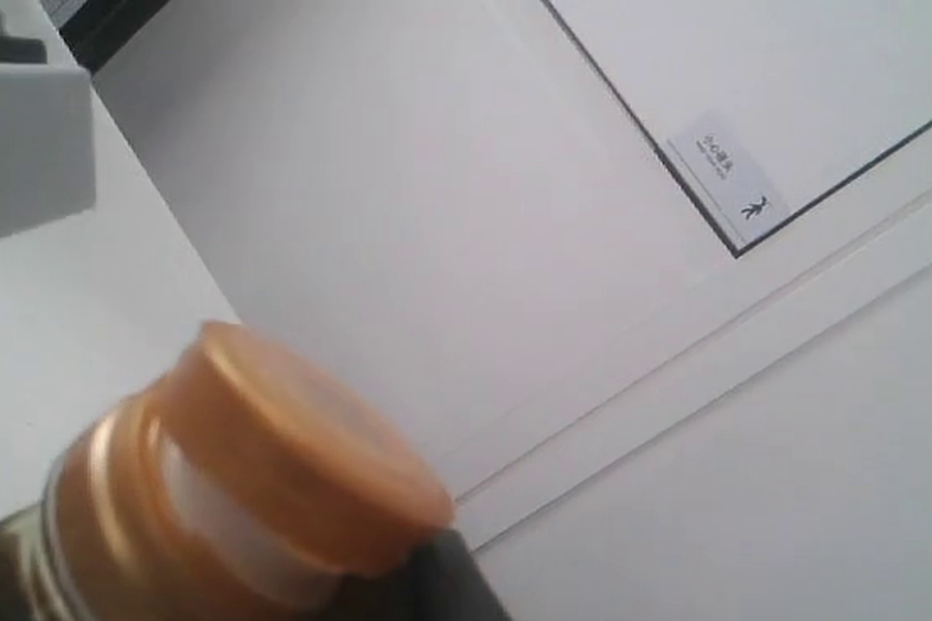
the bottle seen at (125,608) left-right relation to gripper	left
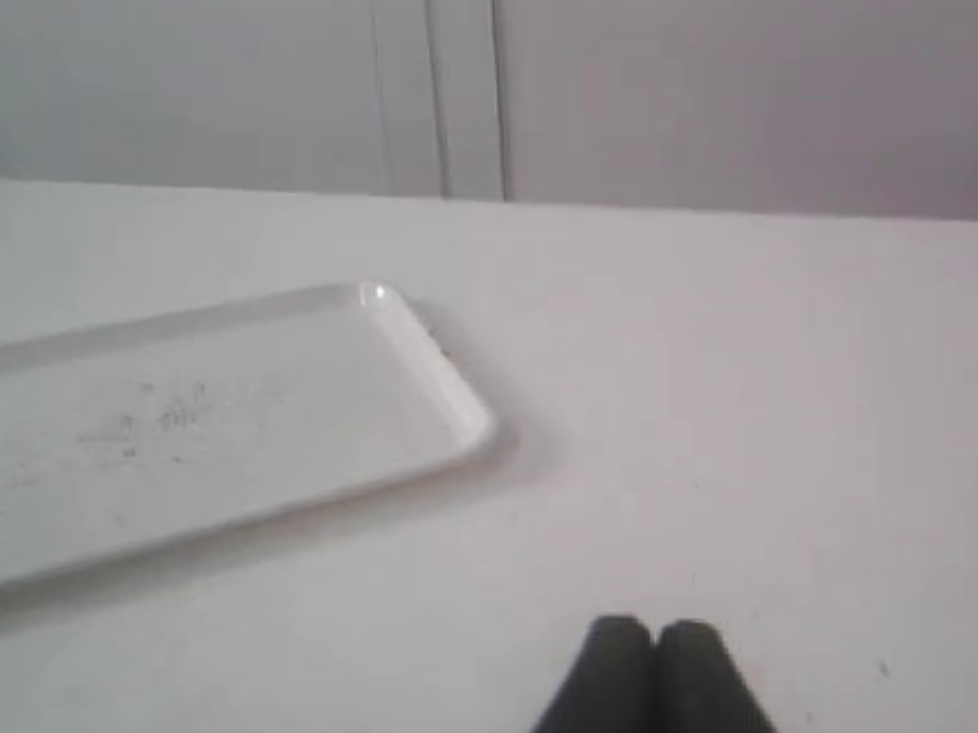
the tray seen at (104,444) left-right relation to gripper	left
